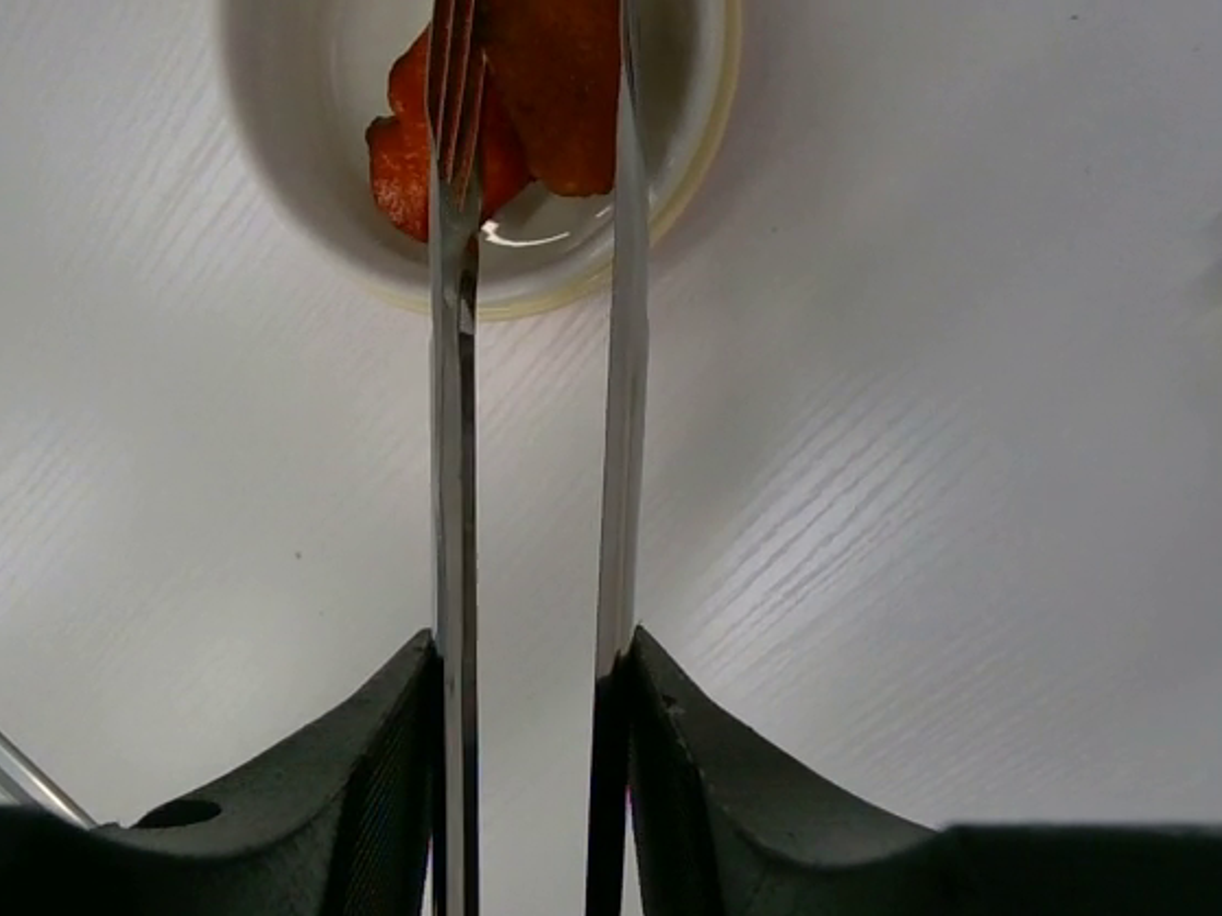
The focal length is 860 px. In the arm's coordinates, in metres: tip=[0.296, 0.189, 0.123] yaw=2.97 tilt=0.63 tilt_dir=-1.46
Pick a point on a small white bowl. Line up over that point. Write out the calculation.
Small white bowl: pixel (307, 57)
Going straight down, the gripper lands at: (606, 500)
Error right in the picture ≈ -0.073 m
Error up in the picture ≈ 0.112 m
Picture right, in the arm's axes = (cos(yaw), sin(yaw)) = (cos(2.97), sin(2.97)) = (-0.985, 0.171)
Picture up, in the arm's axes = (-sin(yaw), cos(yaw)) = (-0.171, -0.985)
Move = error right × picture right + error up × picture up = -0.073 × (-0.985, 0.171) + 0.112 × (-0.171, -0.985) = (0.053, -0.123) m
Goal = tip + move = (0.296, 0.189) + (0.053, -0.123) = (0.349, 0.066) m
Distance to move = √(0.053² + (-0.123)²) = 0.134 m
Lined up to begin with (within 0.02 m)? 0.134 ≥ 0.02, so no
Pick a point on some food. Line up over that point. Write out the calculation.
Food: pixel (549, 49)
Going straight down, the gripper lands at: (606, 500)
Error right in the picture ≈ -0.010 m
Error up in the picture ≈ 0.108 m
Picture right, in the arm's axes = (cos(yaw), sin(yaw)) = (cos(2.97), sin(2.97)) = (-0.985, 0.171)
Picture up, in the arm's axes = (-sin(yaw), cos(yaw)) = (-0.171, -0.985)
Move = error right × picture right + error up × picture up = -0.010 × (-0.985, 0.171) + 0.108 × (-0.171, -0.985) = (-0.009, -0.108) m
Goal = tip + move = (0.296, 0.189) + (-0.009, -0.108) = (0.287, 0.081) m
Distance to move = √((-0.009)² + (-0.108)²) = 0.108 m
Lined up to begin with (within 0.02 m)? 0.108 ≥ 0.02, so no
